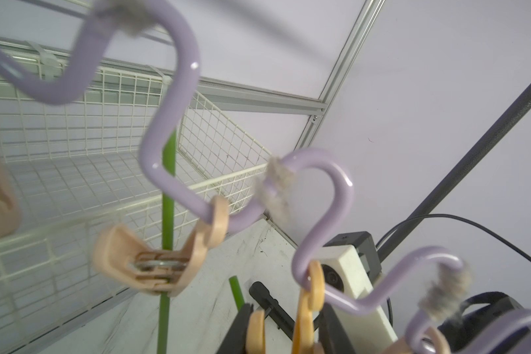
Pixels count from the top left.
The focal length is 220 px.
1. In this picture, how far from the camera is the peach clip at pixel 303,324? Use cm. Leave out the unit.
7.3
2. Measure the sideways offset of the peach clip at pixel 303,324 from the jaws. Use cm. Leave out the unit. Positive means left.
-0.5
